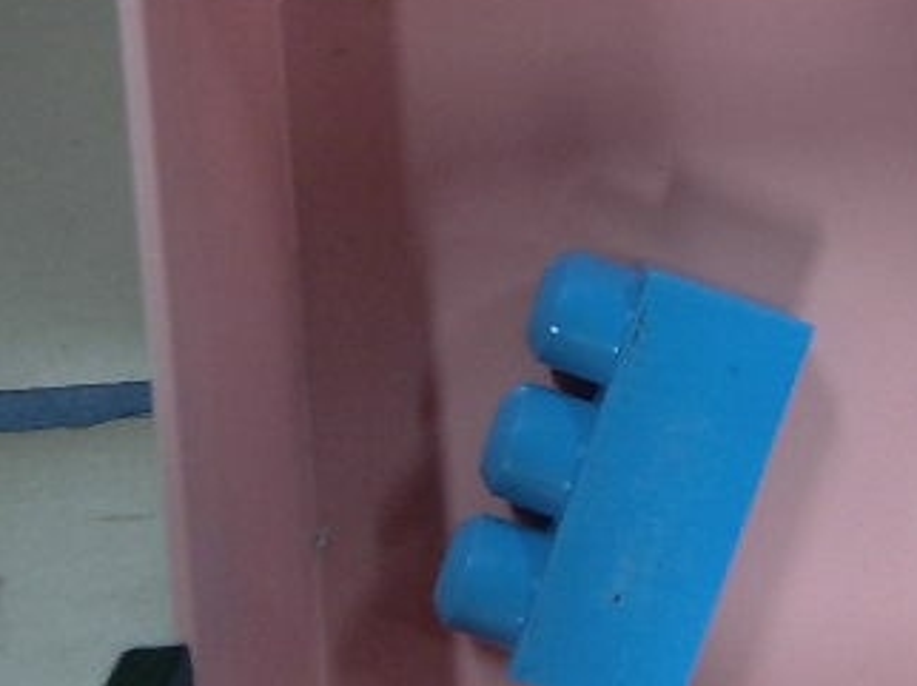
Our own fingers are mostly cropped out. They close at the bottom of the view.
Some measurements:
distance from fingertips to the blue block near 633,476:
5 inches
